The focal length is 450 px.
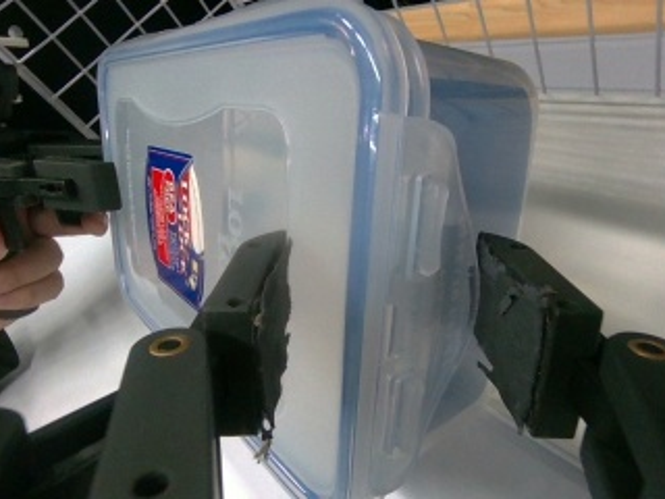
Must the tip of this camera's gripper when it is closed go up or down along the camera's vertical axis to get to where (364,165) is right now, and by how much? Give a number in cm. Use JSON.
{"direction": "up", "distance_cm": 2.1}

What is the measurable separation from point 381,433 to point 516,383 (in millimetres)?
29

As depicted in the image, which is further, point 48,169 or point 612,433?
point 48,169

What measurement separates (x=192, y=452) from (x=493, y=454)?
137mm

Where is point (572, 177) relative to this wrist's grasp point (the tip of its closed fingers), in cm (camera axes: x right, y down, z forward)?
(9.3, -3.7, 7.9)

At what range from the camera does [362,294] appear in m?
0.082

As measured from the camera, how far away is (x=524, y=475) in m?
0.145

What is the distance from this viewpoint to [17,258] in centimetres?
26.5

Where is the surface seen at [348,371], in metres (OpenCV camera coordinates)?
(0.003, 0.023, 0.086)

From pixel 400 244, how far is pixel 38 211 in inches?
10.31

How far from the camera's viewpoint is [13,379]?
33.7cm

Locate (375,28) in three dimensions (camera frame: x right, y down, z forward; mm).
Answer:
(7, -36, 74)

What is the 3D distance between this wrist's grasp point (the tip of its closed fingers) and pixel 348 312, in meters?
0.029

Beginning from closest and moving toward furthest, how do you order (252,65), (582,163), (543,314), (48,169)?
(543,314) < (252,65) < (582,163) < (48,169)

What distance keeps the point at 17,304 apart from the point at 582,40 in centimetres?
36.4

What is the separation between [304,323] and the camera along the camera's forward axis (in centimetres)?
9.4

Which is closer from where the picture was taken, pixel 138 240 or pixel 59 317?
pixel 138 240

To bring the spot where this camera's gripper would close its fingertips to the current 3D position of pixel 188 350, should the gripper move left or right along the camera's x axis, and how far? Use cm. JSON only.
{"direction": "left", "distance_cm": 3.0}

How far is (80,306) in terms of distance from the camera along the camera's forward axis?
360 millimetres

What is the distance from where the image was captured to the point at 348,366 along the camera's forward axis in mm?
86

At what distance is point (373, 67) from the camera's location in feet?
0.241

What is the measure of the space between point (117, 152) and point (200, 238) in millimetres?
86

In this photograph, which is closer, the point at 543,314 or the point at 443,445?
the point at 543,314

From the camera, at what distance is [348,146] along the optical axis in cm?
7.9

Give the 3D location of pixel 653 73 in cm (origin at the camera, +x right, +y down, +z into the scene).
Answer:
(14.7, -8.0, 20.4)

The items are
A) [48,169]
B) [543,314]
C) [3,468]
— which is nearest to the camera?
[3,468]

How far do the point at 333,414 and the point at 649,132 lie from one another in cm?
18.4
